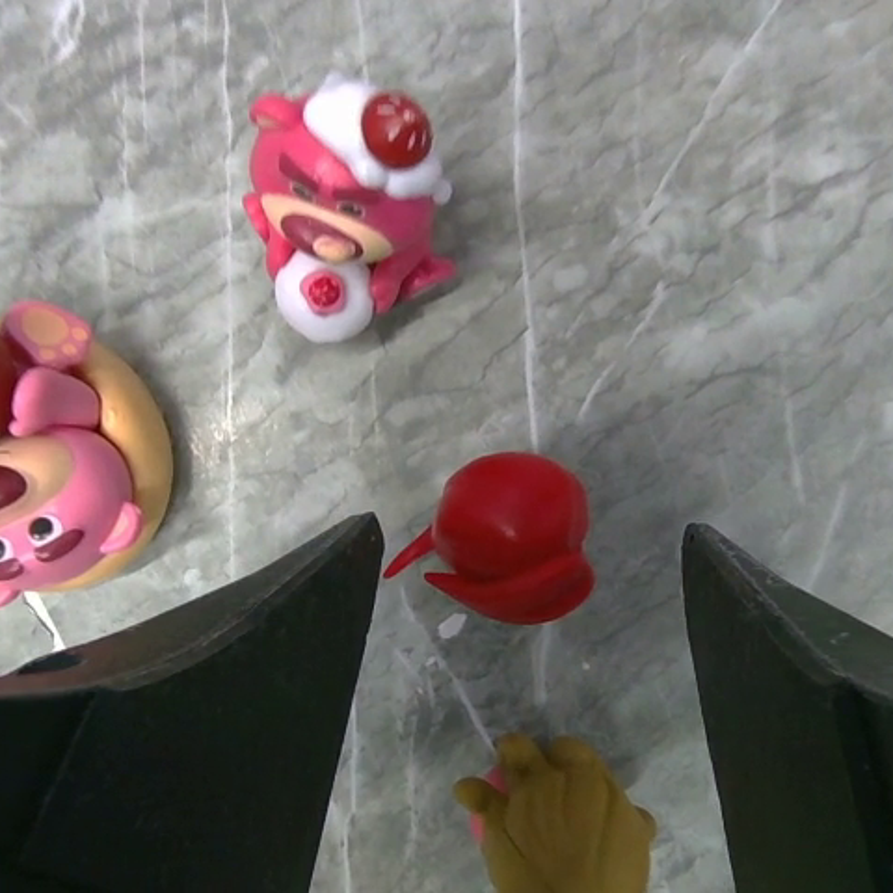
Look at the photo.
What left-right shift would put the TCP in line with the red toy at 508,531? A rough figure will do. Answer in a sentence.
Answer: Lining my fingers up with the red toy at 508,531 takes a sideways move of 4 mm to the left.
